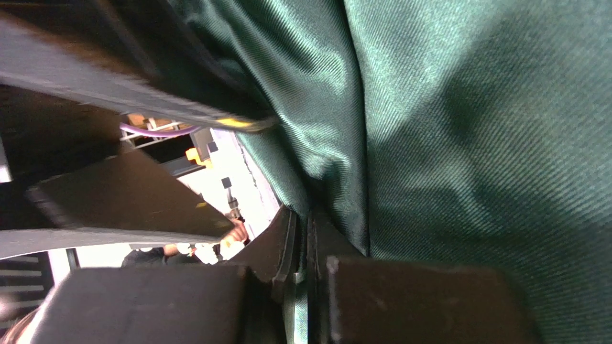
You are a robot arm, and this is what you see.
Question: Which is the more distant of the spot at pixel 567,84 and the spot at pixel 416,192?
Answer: the spot at pixel 416,192

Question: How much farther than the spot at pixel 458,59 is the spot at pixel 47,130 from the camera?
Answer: about 0.062 m

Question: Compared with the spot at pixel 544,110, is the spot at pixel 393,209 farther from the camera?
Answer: yes

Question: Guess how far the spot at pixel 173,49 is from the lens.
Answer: about 0.106 m

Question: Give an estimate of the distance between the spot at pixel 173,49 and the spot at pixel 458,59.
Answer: about 0.090 m

